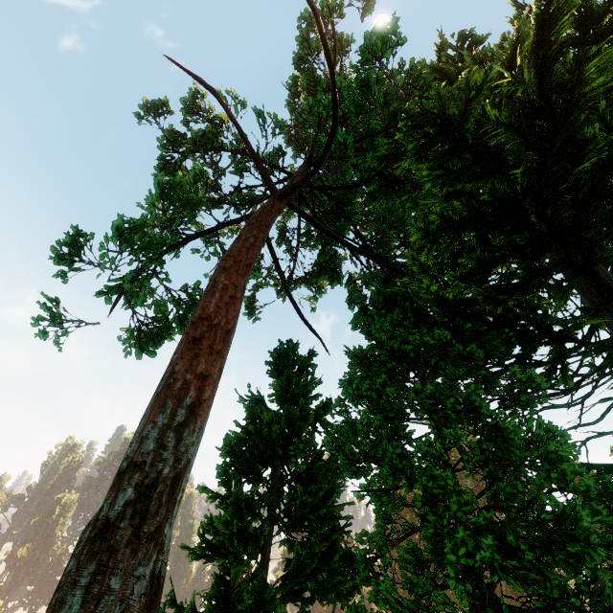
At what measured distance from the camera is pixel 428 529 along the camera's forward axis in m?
7.76

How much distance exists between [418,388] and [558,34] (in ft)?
32.3

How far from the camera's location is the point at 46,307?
1439 cm

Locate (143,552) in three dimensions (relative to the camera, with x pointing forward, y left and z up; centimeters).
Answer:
(391, 208, -313)

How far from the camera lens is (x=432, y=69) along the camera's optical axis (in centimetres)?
1716

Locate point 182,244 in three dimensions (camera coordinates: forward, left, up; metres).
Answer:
(16.05, 6.49, 3.23)

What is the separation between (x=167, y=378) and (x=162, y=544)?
277 centimetres

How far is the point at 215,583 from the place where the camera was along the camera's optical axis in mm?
7359

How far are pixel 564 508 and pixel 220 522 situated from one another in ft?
29.5

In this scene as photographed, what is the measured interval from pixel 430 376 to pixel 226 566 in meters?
10.4

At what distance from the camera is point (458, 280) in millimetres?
11055

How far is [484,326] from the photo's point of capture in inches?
491

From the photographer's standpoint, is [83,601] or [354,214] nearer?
[83,601]

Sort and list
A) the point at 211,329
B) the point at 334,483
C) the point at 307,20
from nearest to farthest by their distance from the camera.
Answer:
the point at 211,329
the point at 334,483
the point at 307,20

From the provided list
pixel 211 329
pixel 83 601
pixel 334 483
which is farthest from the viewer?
pixel 334 483

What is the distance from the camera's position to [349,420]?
12.3 m

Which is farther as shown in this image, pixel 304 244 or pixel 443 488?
pixel 304 244

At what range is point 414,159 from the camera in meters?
10.6

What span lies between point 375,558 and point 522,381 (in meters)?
7.19

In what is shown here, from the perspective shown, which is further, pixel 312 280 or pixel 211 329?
pixel 312 280

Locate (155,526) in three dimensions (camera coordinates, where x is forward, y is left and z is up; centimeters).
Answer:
(420, 206, -301)

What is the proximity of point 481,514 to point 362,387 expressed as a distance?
5.53m

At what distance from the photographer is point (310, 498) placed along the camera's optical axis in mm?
9906
